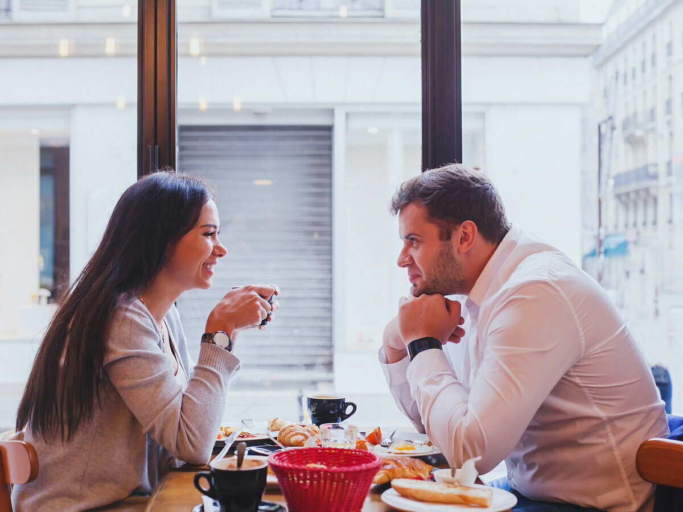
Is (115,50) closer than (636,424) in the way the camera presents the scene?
No

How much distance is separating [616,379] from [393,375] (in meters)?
0.62

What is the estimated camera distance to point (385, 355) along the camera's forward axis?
1758 mm

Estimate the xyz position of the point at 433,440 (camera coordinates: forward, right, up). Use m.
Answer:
(1.26, 0.20, -0.40)

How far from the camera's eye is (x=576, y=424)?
1.34 meters

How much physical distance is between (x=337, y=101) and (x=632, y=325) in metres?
1.66

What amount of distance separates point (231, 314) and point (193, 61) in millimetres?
1347

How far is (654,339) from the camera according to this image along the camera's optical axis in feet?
8.52

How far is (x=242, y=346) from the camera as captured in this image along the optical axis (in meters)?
2.62

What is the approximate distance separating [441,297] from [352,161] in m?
1.34

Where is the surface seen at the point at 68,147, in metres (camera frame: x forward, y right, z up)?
(2.70, -1.26, 0.50)

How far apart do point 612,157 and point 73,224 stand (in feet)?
7.77

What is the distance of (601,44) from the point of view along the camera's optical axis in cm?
254

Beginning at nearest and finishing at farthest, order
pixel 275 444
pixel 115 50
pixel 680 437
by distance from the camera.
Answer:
pixel 680 437 → pixel 275 444 → pixel 115 50

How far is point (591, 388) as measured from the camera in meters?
1.32

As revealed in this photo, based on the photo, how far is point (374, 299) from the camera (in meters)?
2.70

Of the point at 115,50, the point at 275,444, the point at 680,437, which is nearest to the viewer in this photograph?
the point at 680,437

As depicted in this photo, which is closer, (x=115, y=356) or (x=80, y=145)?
(x=115, y=356)

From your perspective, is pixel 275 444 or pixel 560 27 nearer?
pixel 275 444

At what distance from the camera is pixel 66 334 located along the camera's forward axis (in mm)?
1391

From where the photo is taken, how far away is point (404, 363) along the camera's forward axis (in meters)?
1.71

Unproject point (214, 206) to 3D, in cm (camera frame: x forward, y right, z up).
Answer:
(172, -37, 14)

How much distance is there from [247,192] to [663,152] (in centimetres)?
187
